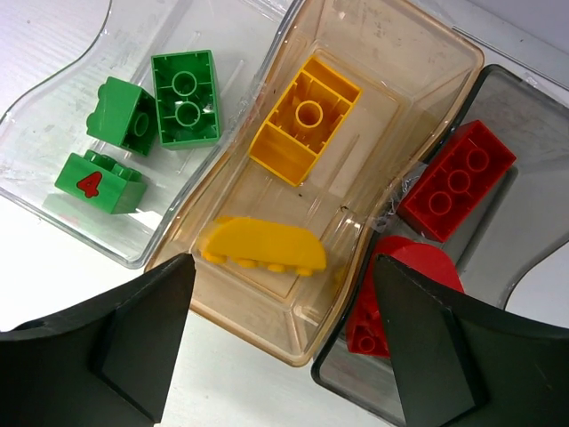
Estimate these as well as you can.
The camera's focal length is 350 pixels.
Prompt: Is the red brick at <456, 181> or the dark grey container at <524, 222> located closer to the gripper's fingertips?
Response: red brick

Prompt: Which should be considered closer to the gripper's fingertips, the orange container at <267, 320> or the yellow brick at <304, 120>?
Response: orange container

